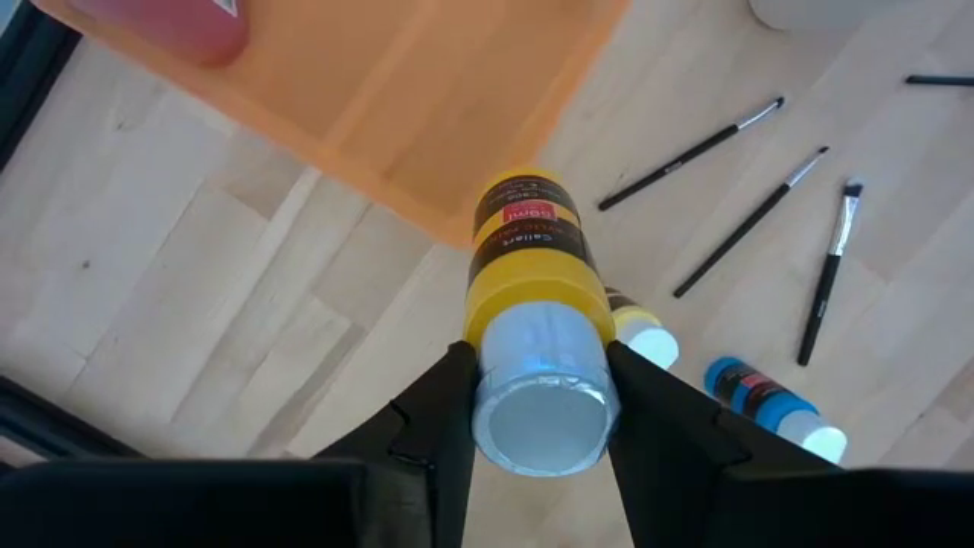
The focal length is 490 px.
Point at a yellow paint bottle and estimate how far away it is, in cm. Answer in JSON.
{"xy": [539, 328], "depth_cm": 9.5}
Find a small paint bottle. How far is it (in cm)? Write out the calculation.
Pixel: (738, 387)
Endpoints: (708, 368), (844, 450)
Apparent span = √((844 − 708)² + (450 − 368)²) = 159 px
Physical span ≈ 10.0 cm
Depth = focal length × physical span ÷ apparent span = 490 × 10.0 ÷ 159 = 30.8 cm
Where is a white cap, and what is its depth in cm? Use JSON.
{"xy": [807, 431], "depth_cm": 26.3}
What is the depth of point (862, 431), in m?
0.38
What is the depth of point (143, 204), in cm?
31.0
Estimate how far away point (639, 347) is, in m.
0.24
